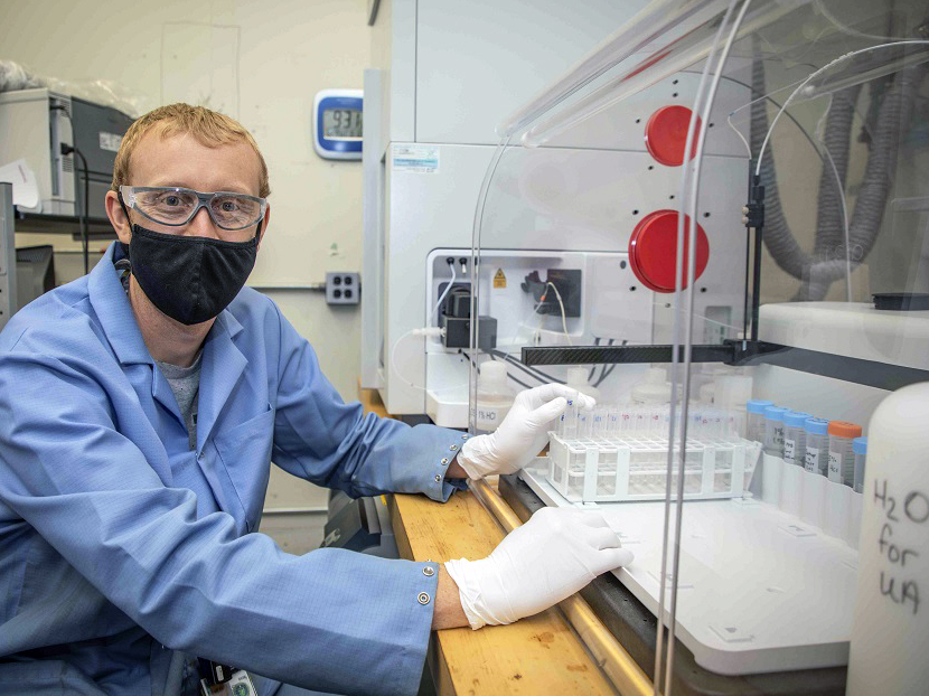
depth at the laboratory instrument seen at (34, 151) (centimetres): 175.5
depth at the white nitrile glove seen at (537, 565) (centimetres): 80.5
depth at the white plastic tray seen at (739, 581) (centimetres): 70.0
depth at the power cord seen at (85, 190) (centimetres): 181.3
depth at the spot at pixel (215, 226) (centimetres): 99.3
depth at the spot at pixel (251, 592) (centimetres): 77.7
